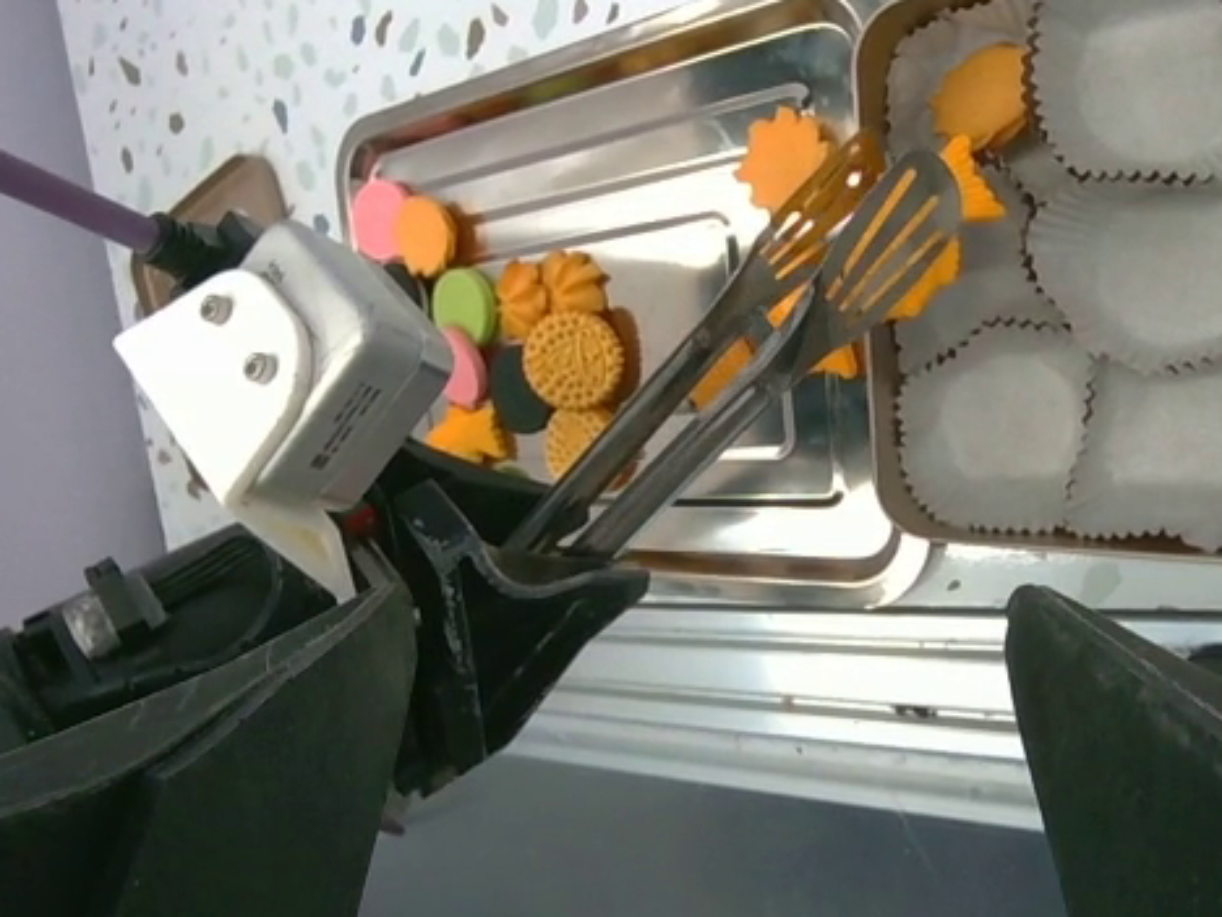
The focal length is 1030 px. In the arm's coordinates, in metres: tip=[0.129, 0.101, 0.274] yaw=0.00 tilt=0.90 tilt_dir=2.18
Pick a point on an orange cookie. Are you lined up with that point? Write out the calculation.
Orange cookie: pixel (573, 353)
Where the gripper would land if lowered vertically: (1154, 435)
Error right in the picture ≈ -0.259 m
Error up in the picture ≈ 0.021 m
Picture right, in the arm's axes = (cos(yaw), sin(yaw)) = (cos(0.00), sin(0.00)) = (1.000, 0.000)
Picture up, in the arm's axes = (-sin(yaw), cos(yaw)) = (0.000, 1.000)
Move = error right × picture right + error up × picture up = -0.259 × (1.000, 0.000) + 0.021 × (0.000, 1.000) = (-0.259, 0.021) m
Target = tip + move = (0.129, 0.101) + (-0.259, 0.021) = (-0.130, 0.122) m
Length of the move = √((-0.259)² + 0.021²) = 0.260 m
Lined up (within 0.02 m)? 0.260 ≥ 0.02, so no
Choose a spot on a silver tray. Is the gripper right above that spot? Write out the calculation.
Silver tray: pixel (601, 147)
Where the gripper would land if lowered vertically: (1154, 435)
Error right in the picture ≈ -0.256 m
Error up in the picture ≈ 0.117 m
Picture right, in the arm's axes = (cos(yaw), sin(yaw)) = (cos(0.00), sin(0.00)) = (1.000, 0.000)
Picture up, in the arm's axes = (-sin(yaw), cos(yaw)) = (0.000, 1.000)
Move = error right × picture right + error up × picture up = -0.256 × (1.000, 0.000) + 0.117 × (0.000, 1.000) = (-0.256, 0.117) m
Target = tip + move = (0.129, 0.101) + (-0.256, 0.117) = (-0.127, 0.218) m
Length of the move = √((-0.256)² + 0.117²) = 0.281 m
Lined up (within 0.02 m)? 0.281 ≥ 0.02, so no
